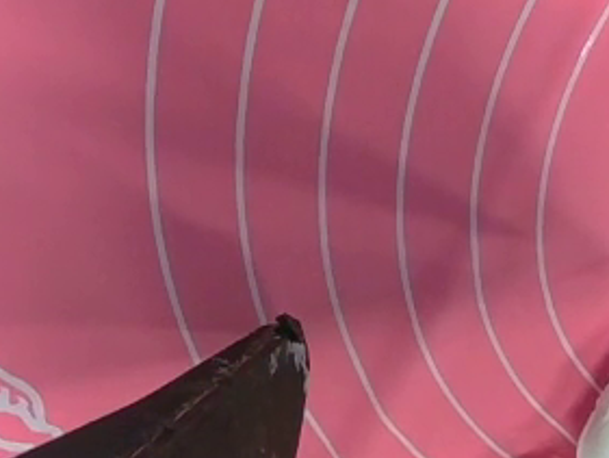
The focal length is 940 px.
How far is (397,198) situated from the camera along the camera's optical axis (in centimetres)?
14.8

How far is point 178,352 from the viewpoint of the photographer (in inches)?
6.34

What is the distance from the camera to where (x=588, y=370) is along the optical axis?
0.569ft

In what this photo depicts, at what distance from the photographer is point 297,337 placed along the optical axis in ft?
0.503

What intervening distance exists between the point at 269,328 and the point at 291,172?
2.5cm

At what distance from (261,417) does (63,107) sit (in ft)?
0.162

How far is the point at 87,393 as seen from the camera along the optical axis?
0.540ft

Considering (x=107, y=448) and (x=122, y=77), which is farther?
(x=122, y=77)

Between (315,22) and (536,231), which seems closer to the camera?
(315,22)

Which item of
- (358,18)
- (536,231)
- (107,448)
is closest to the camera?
(107,448)

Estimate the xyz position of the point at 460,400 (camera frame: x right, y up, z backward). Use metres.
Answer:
(0.030, -0.032, -0.174)

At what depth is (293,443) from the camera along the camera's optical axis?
149 millimetres

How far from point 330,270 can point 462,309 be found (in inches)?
0.98

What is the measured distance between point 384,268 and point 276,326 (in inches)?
0.78

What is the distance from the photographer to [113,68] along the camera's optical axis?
13.3 centimetres

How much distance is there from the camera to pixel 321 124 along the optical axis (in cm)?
14.0

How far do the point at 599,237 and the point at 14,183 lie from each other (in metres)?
0.091

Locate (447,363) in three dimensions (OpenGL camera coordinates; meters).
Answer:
(0.026, -0.024, -0.169)

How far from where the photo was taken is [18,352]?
15.9 cm

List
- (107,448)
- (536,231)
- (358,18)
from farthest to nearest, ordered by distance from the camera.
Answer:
(536,231) → (358,18) → (107,448)

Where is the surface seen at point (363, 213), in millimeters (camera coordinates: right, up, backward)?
(10, 2, -149)

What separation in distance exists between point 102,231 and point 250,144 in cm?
2.6
